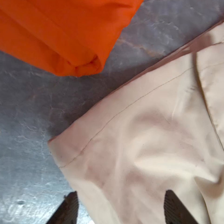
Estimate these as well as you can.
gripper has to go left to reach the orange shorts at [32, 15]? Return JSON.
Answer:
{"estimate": true}
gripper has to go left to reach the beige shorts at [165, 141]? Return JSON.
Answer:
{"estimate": false}
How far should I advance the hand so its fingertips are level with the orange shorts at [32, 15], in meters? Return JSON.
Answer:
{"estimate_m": 0.069}
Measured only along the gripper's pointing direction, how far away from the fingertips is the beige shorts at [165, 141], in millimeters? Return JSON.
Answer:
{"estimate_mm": 89}
